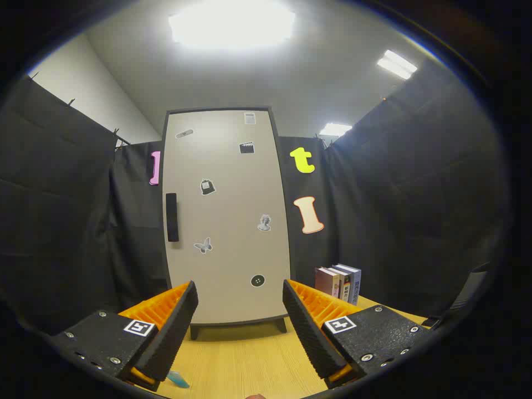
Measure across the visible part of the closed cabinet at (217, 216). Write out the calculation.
Actual span: about 33.6 cm
Endpoints: (165, 220), (285, 211)
Span in pixels = sqrt((285 - 165)^2 + (220 - 211)^2) = 120 px
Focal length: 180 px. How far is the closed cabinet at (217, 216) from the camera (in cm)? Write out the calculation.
Distance from the camera = focal length * actual span / span in pixels = 180 * 33.6 / 120 = 50.4 cm
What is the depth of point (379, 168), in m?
0.712
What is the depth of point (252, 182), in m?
0.515
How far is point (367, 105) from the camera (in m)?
1.951
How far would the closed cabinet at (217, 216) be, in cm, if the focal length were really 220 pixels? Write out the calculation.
Distance from the camera = focal length * actual span / span in pixels = 220 * 33.6 / 120 = 61.6 cm
